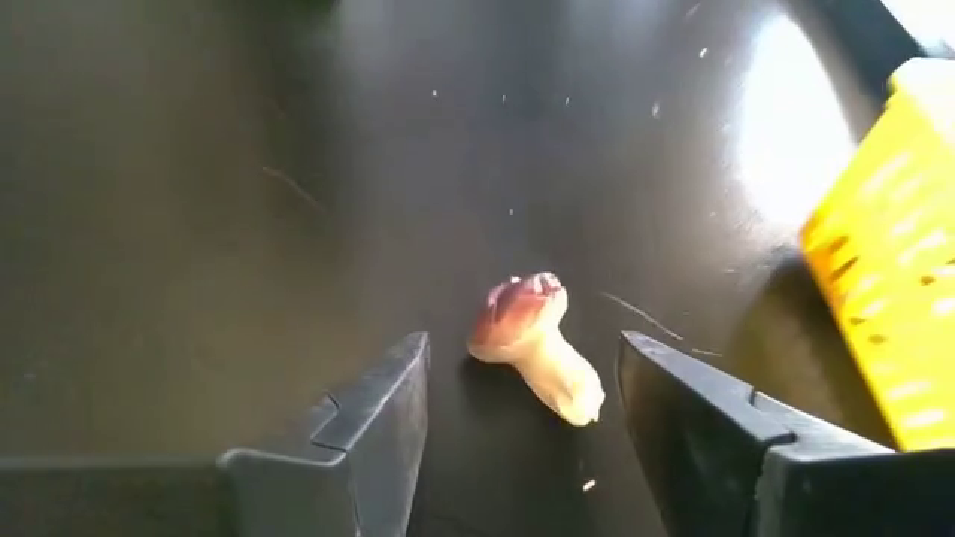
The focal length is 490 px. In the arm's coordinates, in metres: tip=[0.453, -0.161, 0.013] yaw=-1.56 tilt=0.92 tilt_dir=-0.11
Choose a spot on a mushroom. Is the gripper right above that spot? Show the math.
Mushroom: at (515, 337)
Where the gripper would land: (529, 362)
Offset right in the image ~ -0.005 m
Offset up in the image ~ 0.004 m
Image right, in the arm's axes = (cos(yaw), sin(yaw)) = (cos(-1.56), sin(-1.56)) = (0.011, -1.000)
Image up, in the arm's axes = (-sin(yaw), cos(yaw)) = (1.000, 0.011)
Move = offset right * image right + offset up * image up = -0.005 * (0.011, -1.000) + 0.004 * (1.000, 0.011) = (0.004, 0.005) m
Goal = tip + move = (0.453, -0.161) + (0.004, 0.005) = (0.457, -0.156) m
Length of the move = sqrt(0.004**2 + 0.005**2) = 0.006 m
Lined up (within 0.02 m)? 0.006 < 0.02, so yes
